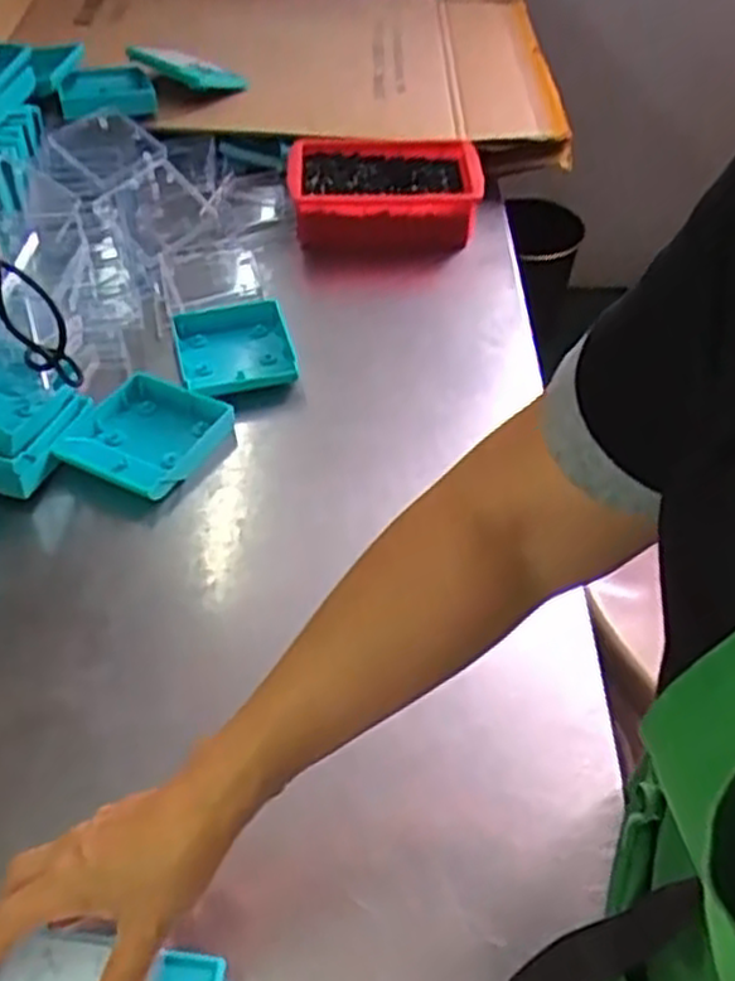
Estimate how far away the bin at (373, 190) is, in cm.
104.1
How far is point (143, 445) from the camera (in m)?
0.765
